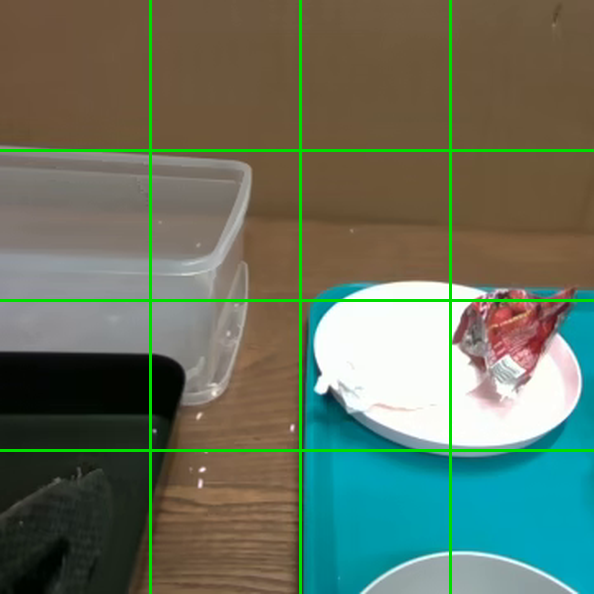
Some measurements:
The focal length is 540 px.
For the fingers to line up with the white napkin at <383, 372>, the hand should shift 0.5 inches to the right.
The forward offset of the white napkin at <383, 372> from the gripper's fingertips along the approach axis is 9.9 inches.
